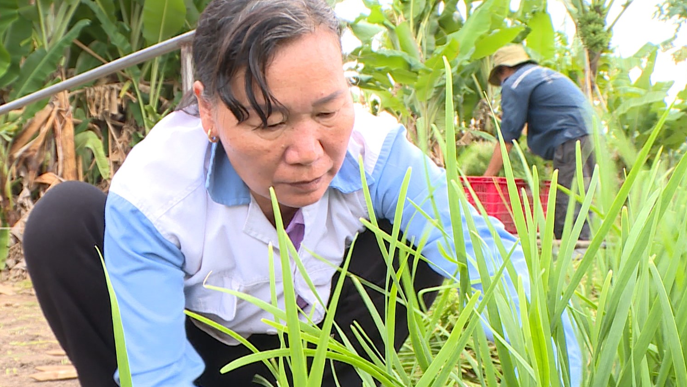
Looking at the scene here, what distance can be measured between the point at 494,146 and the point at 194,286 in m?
3.10

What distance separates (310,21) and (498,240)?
0.46 metres

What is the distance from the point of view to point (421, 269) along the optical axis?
1.09 metres

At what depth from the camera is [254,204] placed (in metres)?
0.93

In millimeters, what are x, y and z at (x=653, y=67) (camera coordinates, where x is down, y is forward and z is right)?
(-729, 3880, 1794)

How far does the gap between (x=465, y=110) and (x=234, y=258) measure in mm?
3759

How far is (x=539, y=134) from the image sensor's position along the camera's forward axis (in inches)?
132

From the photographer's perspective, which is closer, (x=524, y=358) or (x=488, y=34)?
(x=524, y=358)

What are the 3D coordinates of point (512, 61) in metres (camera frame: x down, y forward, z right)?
(-0.67, 3.38, 0.86)

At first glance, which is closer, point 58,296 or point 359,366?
point 359,366

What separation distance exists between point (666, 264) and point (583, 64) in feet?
12.5

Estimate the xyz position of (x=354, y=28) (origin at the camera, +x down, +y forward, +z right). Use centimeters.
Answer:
(-92, 370, 6)

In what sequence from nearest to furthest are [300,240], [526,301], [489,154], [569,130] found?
1. [526,301]
2. [300,240]
3. [569,130]
4. [489,154]

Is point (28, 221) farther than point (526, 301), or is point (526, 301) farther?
point (28, 221)

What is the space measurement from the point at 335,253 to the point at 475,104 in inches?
145

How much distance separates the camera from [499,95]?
4.73 m

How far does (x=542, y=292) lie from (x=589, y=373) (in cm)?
16

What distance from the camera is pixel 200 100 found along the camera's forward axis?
86 centimetres

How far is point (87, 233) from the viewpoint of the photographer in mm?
1015

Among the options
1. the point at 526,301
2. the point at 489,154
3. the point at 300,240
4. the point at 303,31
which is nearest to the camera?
the point at 526,301

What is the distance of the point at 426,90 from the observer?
11.9ft

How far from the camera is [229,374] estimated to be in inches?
44.7

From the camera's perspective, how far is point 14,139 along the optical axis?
132 inches
